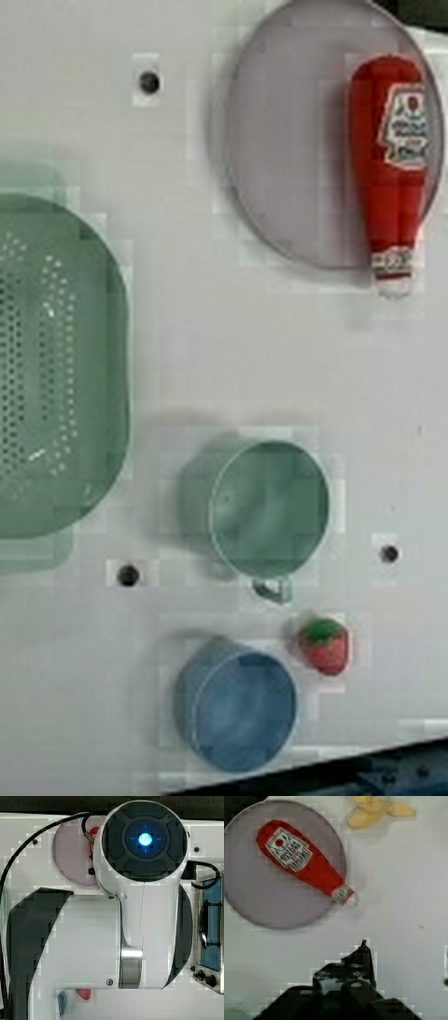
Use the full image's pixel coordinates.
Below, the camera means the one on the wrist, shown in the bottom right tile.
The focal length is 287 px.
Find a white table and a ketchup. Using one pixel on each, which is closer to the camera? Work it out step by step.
White table: pixel (414, 889), depth ≈ 55.6 cm
Ketchup: pixel (302, 856), depth ≈ 48.4 cm
Comparison: 48.4 < 55.6
Closer to the camera: ketchup
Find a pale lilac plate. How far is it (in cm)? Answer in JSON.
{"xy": [255, 898], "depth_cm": 51.2}
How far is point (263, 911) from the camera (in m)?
0.52
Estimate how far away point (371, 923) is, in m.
0.55
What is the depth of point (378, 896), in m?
0.55
